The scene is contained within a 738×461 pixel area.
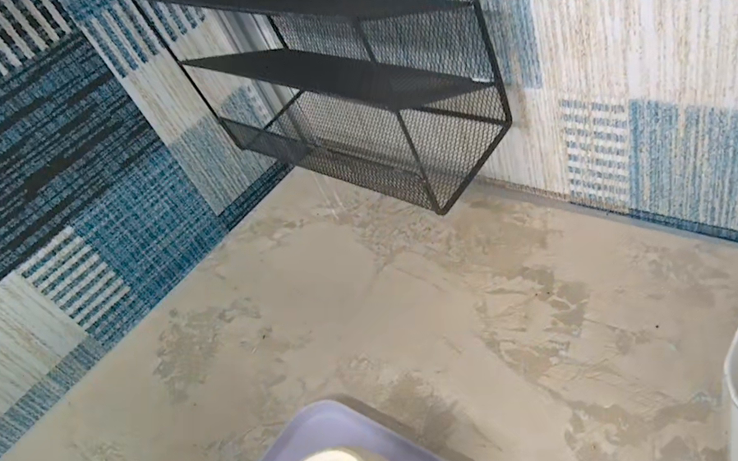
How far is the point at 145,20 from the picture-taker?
720mm

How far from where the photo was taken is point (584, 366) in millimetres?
410

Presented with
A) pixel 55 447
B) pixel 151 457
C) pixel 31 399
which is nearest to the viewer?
pixel 151 457

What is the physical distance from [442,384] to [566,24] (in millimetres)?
300

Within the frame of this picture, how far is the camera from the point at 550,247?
513mm

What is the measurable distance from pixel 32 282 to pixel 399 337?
0.438 metres

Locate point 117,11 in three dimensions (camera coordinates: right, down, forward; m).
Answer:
(-0.270, -0.222, 0.701)

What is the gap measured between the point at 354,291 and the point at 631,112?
31.0cm

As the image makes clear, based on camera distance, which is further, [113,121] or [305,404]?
[113,121]

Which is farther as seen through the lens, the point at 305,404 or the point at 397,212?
the point at 397,212

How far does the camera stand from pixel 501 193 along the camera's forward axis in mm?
605

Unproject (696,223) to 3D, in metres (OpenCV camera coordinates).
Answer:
(0.303, -0.007, 0.474)

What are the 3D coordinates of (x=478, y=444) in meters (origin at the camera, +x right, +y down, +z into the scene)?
(0.085, 0.154, 0.403)

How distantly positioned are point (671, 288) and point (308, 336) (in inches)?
13.46

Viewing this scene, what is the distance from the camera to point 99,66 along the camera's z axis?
27.53 inches

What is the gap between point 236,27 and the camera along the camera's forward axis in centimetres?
77.0

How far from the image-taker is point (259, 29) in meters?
0.754

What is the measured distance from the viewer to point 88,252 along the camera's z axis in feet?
2.369

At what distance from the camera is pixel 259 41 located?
761 mm

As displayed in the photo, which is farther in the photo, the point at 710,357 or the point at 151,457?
the point at 151,457

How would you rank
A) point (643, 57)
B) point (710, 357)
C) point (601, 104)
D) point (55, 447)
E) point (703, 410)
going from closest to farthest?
1. point (703, 410)
2. point (710, 357)
3. point (643, 57)
4. point (601, 104)
5. point (55, 447)

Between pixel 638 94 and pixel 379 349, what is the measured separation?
308 millimetres

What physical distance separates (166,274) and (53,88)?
0.237 meters
